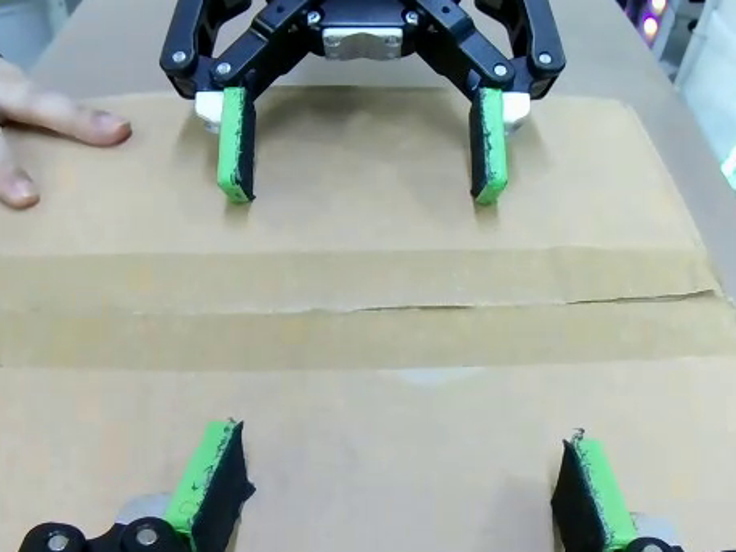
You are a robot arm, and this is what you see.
Does the point at column 329, row 327 sit beyond the 30 cm mark from the camera? True or false?
Answer: False.
Is it the case that the point at column 414, row 430 is closer to the camera than the point at column 458, row 152? True or false?
Answer: True.
How far off is the point at column 37, row 313 from whoever took this picture? (Unit: cm)
Answer: 18.1
Estimate the camera's range to the point at column 549, row 288. (Unit: cm)
Answer: 19.3
How much distance lies between the point at column 414, row 430 and the point at column 458, row 152, point to point? (Unit: cm)
Answer: 12.3
What's the camera's distance to the point at column 707, row 116? (Unit: cm)
Answer: 55.8
The point at column 37, row 313 from the point at column 388, row 461, distance? (Unit: cm)
Answer: 12.9
What is the distance between the camera and the point at column 388, row 461? (Unit: cm)
Answer: 15.5
